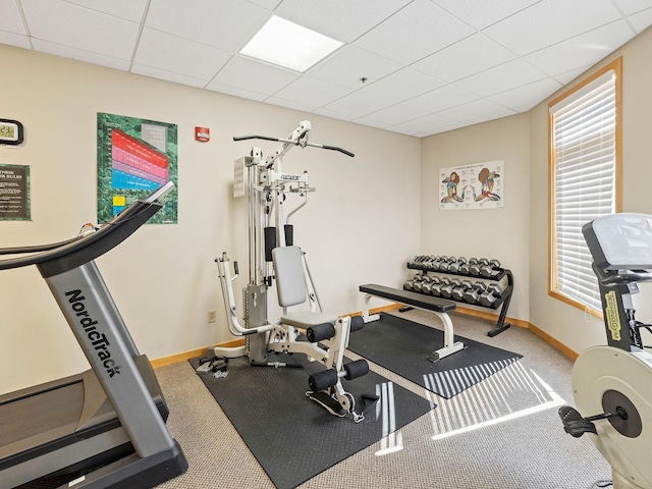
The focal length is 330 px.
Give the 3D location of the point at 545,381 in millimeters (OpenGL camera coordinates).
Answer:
(1685, -1051, -2562)

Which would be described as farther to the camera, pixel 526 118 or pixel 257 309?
pixel 526 118

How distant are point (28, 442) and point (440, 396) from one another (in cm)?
230

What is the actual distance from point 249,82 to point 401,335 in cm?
291

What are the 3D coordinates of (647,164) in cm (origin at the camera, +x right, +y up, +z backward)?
(203, 51, -211)

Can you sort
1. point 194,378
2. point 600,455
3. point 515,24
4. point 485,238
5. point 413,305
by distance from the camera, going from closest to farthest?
1. point 600,455
2. point 515,24
3. point 194,378
4. point 413,305
5. point 485,238

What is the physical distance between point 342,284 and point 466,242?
68.4 inches

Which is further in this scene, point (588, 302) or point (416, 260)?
point (416, 260)

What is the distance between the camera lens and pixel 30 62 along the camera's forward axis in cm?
235

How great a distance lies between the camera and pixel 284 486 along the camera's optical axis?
61.4 inches

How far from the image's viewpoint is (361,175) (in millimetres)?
4238

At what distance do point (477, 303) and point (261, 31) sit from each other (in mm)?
3254

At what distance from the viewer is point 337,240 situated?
13.2ft

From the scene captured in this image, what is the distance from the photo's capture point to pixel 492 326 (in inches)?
154

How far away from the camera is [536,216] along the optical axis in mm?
3631

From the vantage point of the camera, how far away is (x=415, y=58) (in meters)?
2.49

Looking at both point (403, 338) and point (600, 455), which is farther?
point (403, 338)

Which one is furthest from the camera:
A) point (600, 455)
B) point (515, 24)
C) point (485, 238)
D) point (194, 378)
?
point (485, 238)

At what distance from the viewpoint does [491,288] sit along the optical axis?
3732 mm

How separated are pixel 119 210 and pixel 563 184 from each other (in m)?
3.96

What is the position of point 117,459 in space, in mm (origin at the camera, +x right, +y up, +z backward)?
(-952, -984, -1525)

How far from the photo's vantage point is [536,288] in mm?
3682

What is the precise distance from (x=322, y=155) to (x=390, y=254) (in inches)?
66.0
